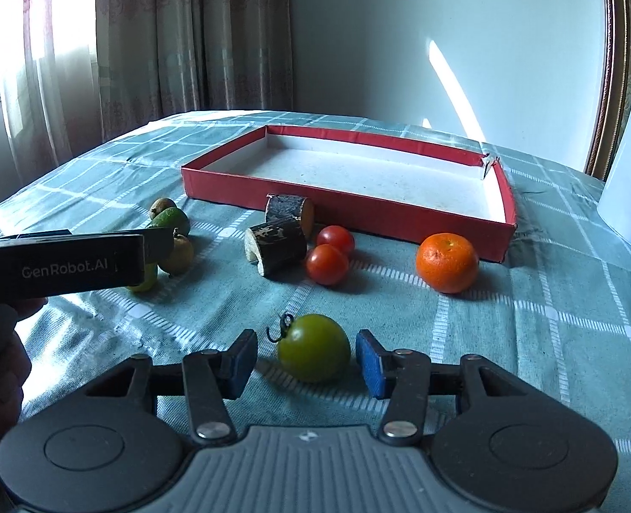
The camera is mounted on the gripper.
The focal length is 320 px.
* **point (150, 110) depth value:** 34 in
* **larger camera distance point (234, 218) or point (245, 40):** point (245, 40)
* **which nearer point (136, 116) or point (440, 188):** point (440, 188)
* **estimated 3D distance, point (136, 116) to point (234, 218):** 36 in
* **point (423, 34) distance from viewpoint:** 34 in
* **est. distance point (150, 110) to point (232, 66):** 13 in
